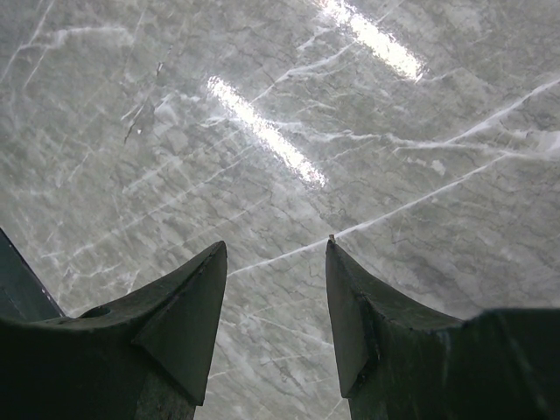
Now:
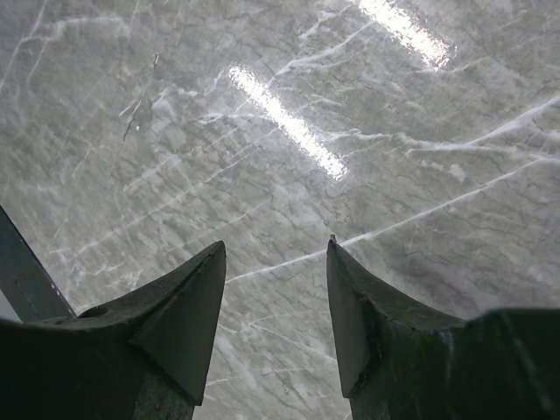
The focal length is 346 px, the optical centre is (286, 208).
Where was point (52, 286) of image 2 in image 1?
[43, 291]
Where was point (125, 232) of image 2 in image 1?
[123, 232]
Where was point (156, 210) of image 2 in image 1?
[156, 210]
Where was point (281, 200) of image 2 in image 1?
[279, 197]
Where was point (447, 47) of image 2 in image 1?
[427, 59]
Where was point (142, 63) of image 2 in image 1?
[145, 70]
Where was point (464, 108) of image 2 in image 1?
[443, 111]
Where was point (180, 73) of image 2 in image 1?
[183, 80]
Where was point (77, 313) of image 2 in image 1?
[71, 316]
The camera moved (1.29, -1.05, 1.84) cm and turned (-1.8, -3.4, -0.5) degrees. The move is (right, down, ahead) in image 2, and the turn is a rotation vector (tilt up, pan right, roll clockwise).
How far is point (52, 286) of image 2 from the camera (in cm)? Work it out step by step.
Match in image 1: (43, 291)
Lens distortion: small
With the camera's turn undone = (43, 291) rotated by (1.8, 3.4, 0.5) degrees = (73, 275)
Disparity in x = 73 − 52 = 21 px
Pixels from centre = 73 − 286 = -213 px
Depth = (focal length × move right − pixels from centre × move ahead) ÷ disparity = (346 × 1.29 − (-213) × 1.84) ÷ 21 = (446.34 − (-391.92)) ÷ 21 = 838.26 ÷ 21 = 39.9 cm
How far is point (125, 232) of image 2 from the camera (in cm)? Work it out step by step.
Match in image 1: (123, 232)
Lens distortion: small
With the camera's turn undone = (123, 232) rotated by (1.8, 3.4, 0.5) degrees = (148, 219)
Disparity in x = 148 − 125 = 23 px
Pixels from centre = 148 − 286 = -138 px
Depth = (focal length × move right − pixels from centre × move ahead) ÷ disparity = (346 × 1.29 − (-138) × 1.84) ÷ 23 = (446.34 − (-253.92)) ÷ 23 = 700.26 ÷ 23 = 30.4 cm
